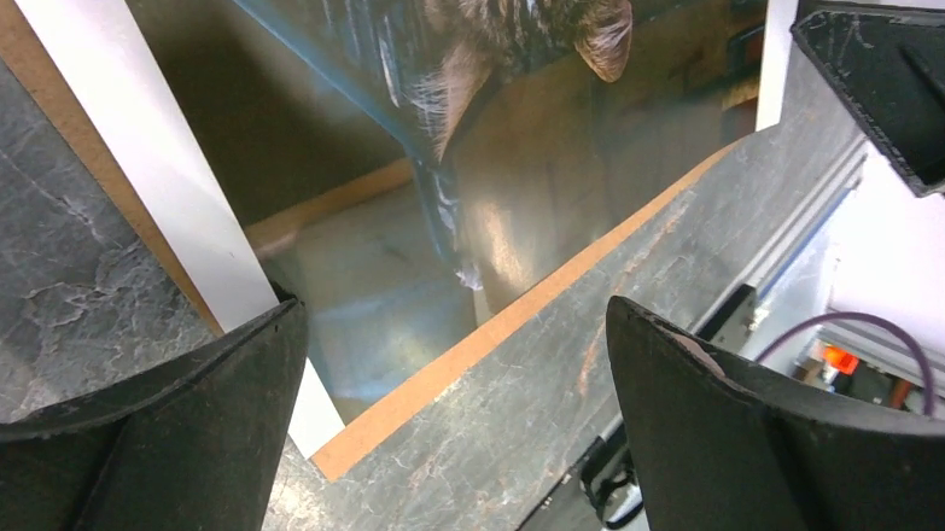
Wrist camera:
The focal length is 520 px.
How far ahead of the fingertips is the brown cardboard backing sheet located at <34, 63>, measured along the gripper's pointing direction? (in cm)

0.6 cm

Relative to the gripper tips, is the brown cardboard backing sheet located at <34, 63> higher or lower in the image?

higher

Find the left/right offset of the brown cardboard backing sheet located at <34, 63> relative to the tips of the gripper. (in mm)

76 mm to the left

